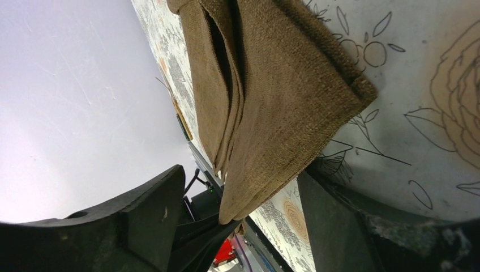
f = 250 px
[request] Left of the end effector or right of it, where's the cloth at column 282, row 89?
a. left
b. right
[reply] b
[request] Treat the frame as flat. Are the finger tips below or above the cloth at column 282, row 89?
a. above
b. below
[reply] b
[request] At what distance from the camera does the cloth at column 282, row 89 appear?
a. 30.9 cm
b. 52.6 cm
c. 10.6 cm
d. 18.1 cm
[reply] c
